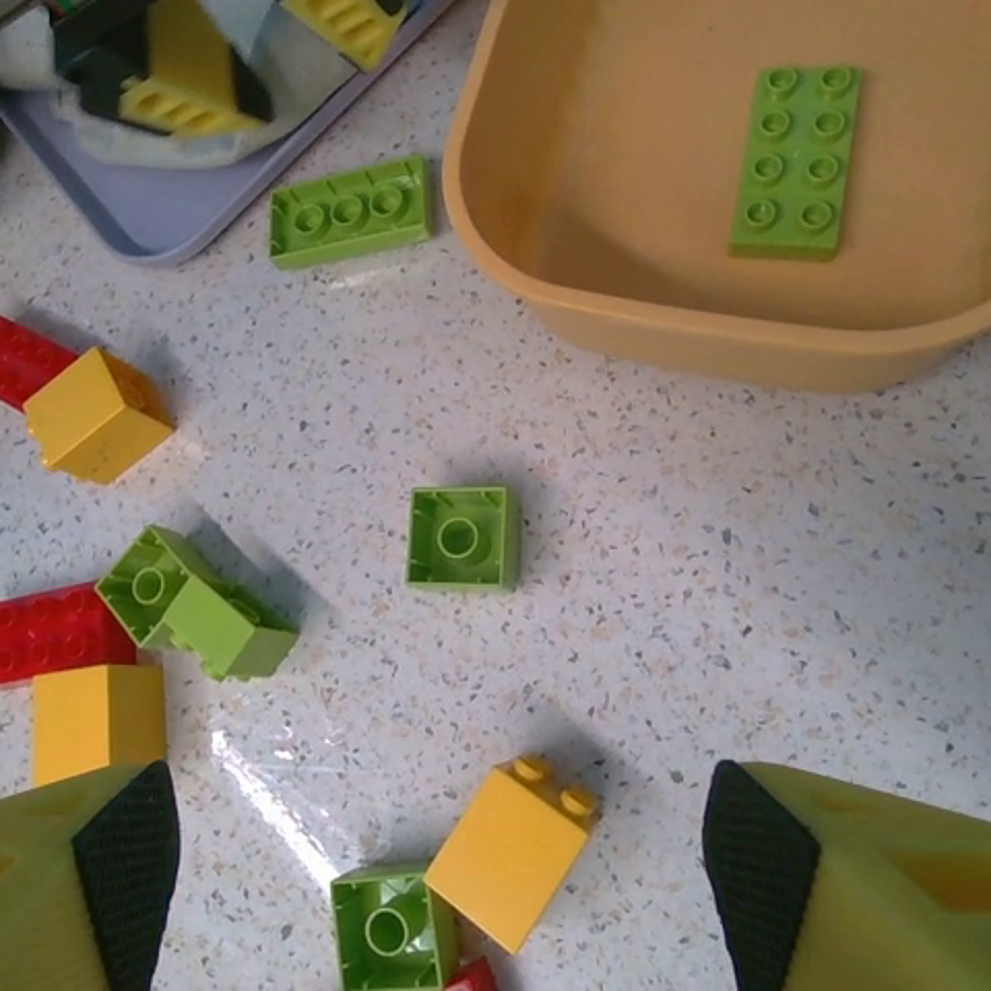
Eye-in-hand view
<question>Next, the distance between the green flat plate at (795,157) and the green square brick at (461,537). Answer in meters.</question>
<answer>I'd say 0.163 meters.</answer>
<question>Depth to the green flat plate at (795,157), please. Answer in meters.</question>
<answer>That's 0.258 meters.</answer>
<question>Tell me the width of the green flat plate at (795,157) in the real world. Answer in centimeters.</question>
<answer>About 3.1 centimeters, judging by the image.</answer>
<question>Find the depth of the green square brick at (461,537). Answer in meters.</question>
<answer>It's roughly 0.258 meters from the lens.</answer>
